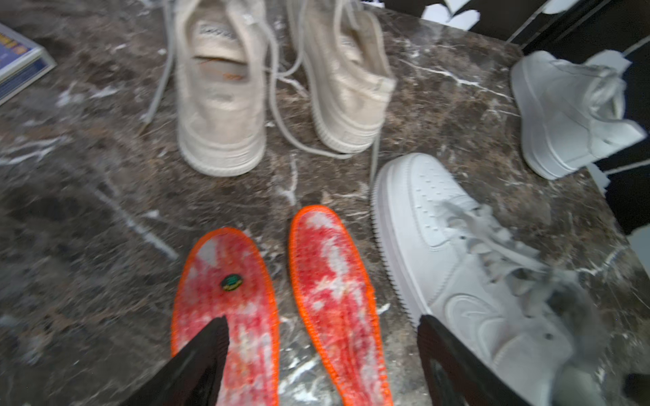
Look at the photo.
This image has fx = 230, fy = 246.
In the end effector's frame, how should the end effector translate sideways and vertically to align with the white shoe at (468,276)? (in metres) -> right 0.126 metres, then down 0.056 metres
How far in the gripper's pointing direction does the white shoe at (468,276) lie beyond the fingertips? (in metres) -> 0.081 metres
